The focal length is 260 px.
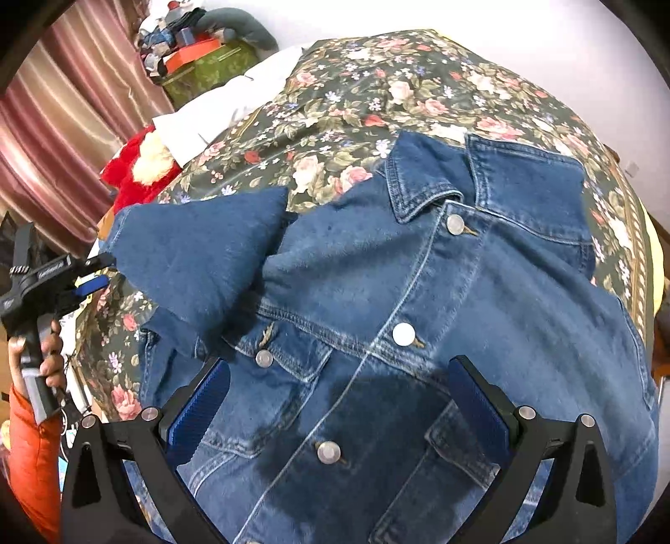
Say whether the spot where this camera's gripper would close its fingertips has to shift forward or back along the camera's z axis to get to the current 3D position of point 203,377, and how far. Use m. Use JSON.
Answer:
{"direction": "back", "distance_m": 0.043}

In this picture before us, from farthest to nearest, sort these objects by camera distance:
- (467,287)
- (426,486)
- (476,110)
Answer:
(476,110) > (467,287) > (426,486)

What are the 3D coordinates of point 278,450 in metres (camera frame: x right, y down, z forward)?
(-0.045, 0.127, 0.161)

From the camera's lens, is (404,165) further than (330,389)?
Yes

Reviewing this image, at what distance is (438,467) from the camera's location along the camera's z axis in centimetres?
13.1

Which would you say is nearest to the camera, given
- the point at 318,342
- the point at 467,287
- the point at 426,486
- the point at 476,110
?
the point at 426,486

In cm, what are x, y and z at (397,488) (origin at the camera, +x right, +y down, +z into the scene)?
(4.1, 14.1, 13.0)

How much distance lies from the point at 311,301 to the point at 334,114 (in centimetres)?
30.6

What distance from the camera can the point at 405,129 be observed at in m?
0.283

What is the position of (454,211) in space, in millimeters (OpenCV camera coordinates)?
(92, -56, 184)

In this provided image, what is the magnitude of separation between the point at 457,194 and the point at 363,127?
21.3 cm

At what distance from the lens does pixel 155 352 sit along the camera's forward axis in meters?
0.227

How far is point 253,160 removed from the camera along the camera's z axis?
32.0 cm

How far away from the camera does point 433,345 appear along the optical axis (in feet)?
0.556

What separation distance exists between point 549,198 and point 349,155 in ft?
0.691

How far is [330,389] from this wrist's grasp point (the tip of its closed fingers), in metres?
0.069

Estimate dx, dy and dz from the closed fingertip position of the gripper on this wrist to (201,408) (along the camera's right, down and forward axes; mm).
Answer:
(-51, 10, -52)

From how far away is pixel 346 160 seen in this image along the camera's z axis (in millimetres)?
266

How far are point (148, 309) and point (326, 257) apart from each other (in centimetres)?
22.7

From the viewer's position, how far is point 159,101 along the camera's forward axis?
0.990m

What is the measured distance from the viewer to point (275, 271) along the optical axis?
0.725 feet

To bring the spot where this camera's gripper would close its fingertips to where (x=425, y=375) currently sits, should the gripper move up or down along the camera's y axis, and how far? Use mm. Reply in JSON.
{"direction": "down", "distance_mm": 28}

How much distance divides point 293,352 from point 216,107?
52.2cm

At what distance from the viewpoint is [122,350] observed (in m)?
0.228

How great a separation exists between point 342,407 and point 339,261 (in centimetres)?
11.4

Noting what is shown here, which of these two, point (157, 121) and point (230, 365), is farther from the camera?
point (157, 121)

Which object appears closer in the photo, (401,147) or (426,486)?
(426,486)
